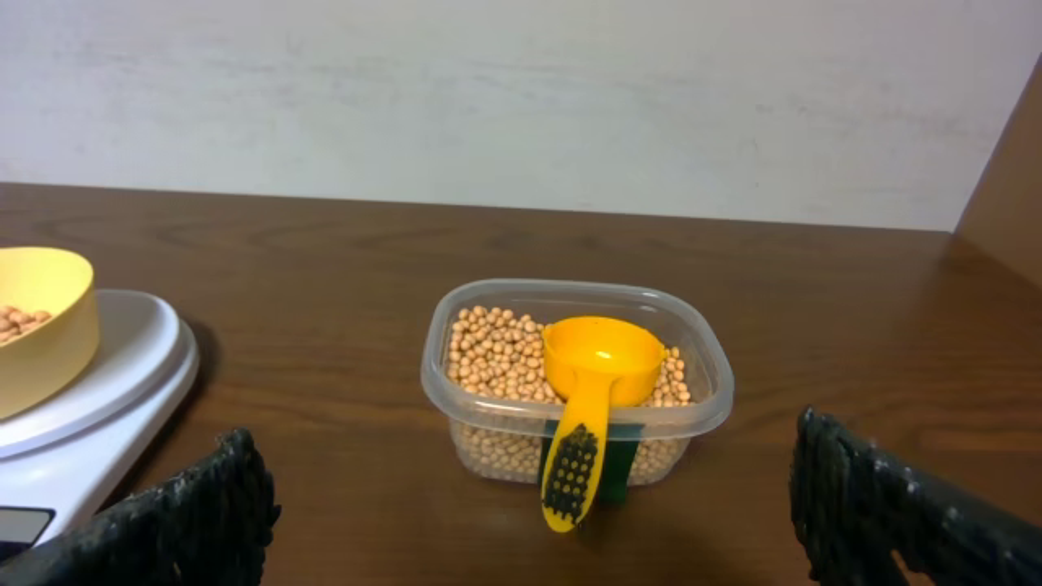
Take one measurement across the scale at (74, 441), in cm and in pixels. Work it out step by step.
Physical size ~ 5.4 cm
Opposite edges: (43, 402), (129, 466)
Size in the image = sqrt((129 - 43)**2 + (466 - 402)**2) = 107 px
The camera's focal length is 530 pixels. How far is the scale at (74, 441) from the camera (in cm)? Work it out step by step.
Depth = focal length * physical size / size in the image = 530 * 5.4 / 107 = 26.7 cm
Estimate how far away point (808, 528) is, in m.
0.081
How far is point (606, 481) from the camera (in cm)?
27.7
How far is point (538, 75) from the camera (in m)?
0.539
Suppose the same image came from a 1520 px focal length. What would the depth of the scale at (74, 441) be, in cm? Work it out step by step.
Depth = focal length * physical size / size in the image = 1520 * 5.4 / 107 = 76.7 cm
